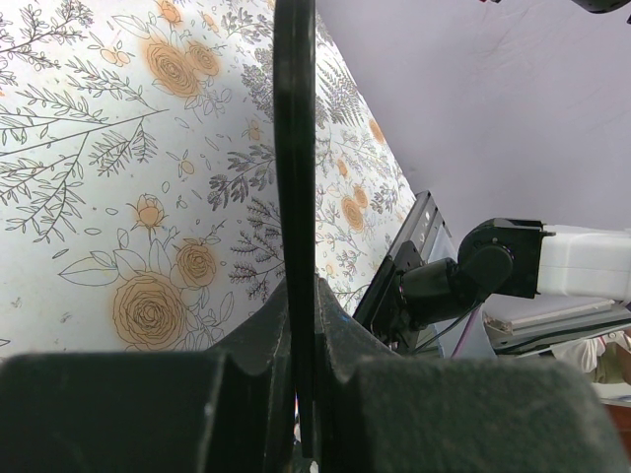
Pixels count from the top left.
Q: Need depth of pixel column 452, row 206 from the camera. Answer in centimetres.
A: Roughly 65.9 centimetres
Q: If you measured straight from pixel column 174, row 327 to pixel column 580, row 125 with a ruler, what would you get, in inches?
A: Roughly 23.5 inches
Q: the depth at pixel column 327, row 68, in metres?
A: Roughly 0.505 metres
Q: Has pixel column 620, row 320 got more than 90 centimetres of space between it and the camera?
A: Nope
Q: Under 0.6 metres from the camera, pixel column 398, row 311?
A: Yep
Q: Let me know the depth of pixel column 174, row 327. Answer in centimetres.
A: Roughly 19.8 centimetres
